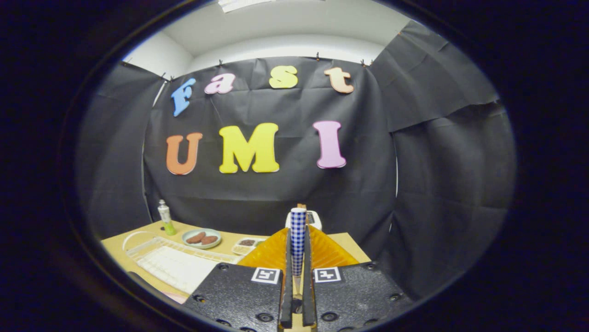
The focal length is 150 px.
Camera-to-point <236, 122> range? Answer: About 77.4 cm.
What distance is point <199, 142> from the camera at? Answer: About 74.6 cm.
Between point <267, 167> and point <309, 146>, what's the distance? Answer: About 26.2 cm.
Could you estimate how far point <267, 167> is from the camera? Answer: About 78.3 cm.
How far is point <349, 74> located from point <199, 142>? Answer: About 118.2 cm.
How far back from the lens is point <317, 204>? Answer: About 79.2 cm.
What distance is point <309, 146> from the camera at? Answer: About 80.4 cm.
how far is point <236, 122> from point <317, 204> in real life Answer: About 70.7 cm.
